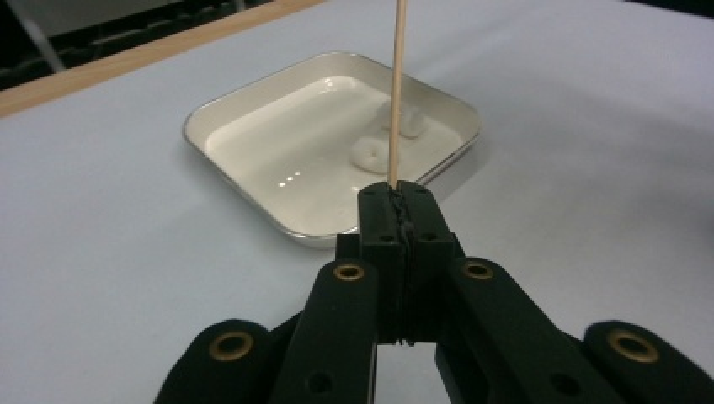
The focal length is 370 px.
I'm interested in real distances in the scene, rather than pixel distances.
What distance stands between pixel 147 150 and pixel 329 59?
0.151 meters

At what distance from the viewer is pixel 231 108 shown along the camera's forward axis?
0.257m

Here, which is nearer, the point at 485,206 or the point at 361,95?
the point at 485,206

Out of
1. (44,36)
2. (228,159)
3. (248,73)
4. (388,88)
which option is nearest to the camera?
(228,159)

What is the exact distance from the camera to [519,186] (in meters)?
0.216

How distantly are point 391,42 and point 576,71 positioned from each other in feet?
0.533

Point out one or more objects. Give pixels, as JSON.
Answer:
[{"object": "thin wooden skewer", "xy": [398, 83]}]

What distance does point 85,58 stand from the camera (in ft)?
5.142

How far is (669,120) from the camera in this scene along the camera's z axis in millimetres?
257

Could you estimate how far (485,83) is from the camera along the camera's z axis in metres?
0.295

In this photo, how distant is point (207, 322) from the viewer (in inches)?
6.42

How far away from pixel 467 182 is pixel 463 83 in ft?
0.379

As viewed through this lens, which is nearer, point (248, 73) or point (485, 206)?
point (485, 206)

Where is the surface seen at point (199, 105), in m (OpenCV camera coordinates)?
(-0.122, -0.075, 0.282)

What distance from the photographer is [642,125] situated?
25.3cm

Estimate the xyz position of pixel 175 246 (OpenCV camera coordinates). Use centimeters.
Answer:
(-9.5, 2.3, 19.2)

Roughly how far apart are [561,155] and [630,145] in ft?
0.164

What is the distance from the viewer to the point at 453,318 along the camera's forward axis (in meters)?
0.072
